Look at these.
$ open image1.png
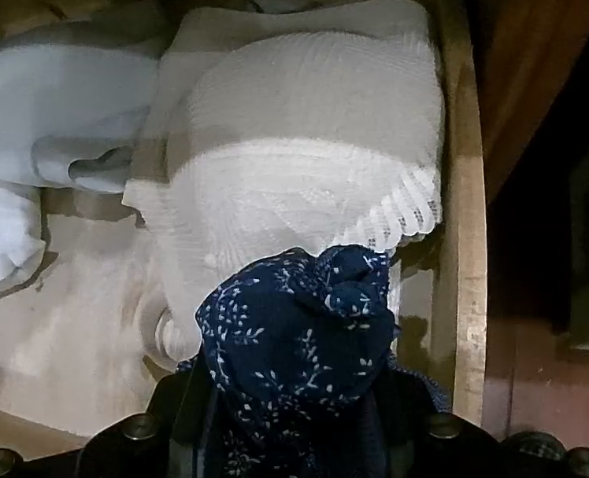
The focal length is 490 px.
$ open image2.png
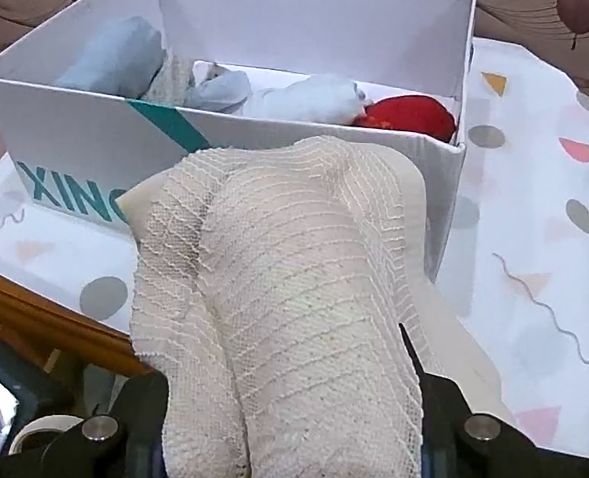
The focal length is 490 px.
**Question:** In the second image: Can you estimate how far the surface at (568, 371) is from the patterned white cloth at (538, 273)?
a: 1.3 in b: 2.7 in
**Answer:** b

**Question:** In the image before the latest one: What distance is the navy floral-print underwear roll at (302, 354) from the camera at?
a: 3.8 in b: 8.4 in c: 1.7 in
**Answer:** a

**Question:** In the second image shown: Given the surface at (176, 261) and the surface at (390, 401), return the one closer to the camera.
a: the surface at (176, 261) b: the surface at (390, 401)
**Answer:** b

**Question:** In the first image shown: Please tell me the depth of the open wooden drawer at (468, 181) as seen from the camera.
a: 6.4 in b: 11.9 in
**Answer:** a

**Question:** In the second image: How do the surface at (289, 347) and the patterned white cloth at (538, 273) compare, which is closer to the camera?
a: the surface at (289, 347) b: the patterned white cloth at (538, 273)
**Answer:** a

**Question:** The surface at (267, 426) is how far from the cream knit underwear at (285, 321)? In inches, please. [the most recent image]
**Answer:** 0.8 in.

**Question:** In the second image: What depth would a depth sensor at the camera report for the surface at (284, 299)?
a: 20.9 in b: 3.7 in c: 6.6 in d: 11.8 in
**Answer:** b

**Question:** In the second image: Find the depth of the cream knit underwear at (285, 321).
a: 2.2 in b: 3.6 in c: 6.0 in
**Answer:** b

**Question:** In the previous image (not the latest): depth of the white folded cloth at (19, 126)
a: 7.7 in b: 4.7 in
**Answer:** a

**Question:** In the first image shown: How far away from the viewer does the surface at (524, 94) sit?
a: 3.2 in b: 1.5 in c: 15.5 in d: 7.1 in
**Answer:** d

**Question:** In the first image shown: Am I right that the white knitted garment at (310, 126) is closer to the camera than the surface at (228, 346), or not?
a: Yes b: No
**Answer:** b

